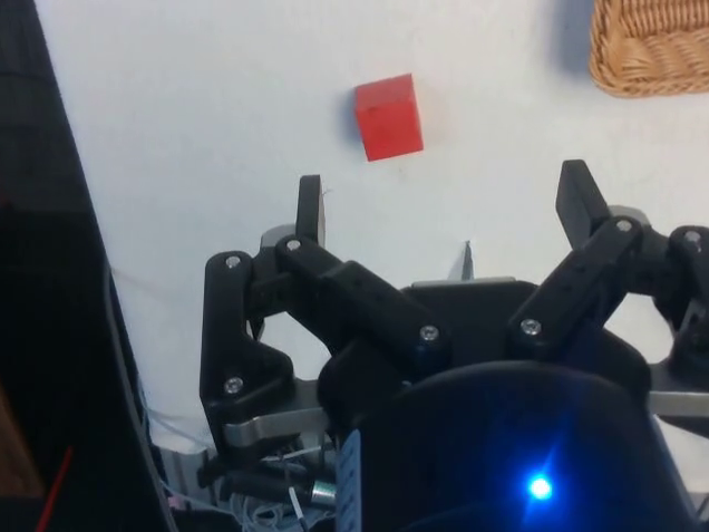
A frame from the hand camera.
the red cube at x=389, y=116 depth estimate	56.2 centimetres
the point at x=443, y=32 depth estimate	56.8 centimetres
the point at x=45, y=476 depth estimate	110.7 centimetres
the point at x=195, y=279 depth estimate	74.1 centimetres
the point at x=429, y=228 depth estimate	69.2 centimetres
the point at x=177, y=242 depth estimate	71.0 centimetres
